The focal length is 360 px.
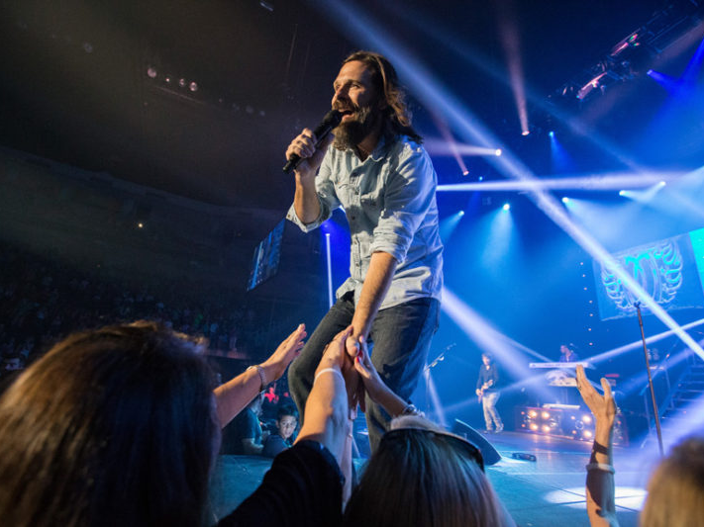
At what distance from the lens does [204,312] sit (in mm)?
14130

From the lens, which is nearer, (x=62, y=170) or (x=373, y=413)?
(x=373, y=413)

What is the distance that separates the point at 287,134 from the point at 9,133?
972cm

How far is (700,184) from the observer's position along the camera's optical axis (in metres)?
9.76

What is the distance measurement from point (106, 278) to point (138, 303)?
2.54 meters

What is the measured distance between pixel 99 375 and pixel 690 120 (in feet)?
36.9

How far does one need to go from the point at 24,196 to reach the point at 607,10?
18.2 m

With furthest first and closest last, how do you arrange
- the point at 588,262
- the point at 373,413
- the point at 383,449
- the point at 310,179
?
the point at 588,262, the point at 310,179, the point at 373,413, the point at 383,449

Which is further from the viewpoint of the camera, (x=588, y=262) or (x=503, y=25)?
(x=588, y=262)

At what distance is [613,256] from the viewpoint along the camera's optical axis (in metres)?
11.4

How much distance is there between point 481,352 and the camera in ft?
44.7

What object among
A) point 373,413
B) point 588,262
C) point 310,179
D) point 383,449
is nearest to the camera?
point 383,449

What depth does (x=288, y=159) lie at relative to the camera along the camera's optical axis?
185cm

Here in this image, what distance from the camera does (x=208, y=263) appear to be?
16677mm

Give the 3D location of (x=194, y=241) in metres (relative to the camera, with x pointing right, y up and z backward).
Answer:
(-7.20, 0.99, -16.40)

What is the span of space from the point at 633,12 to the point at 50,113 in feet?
45.3

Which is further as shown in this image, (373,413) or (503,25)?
(503,25)

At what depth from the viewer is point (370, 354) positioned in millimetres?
1839

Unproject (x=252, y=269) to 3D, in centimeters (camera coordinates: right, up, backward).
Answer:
(-406, -24, -1475)

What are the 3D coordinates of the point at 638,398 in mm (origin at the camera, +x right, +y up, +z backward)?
(7153, -3394, -9196)

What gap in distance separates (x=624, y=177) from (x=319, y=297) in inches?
469

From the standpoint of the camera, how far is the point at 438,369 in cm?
1403

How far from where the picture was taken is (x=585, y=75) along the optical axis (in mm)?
7290
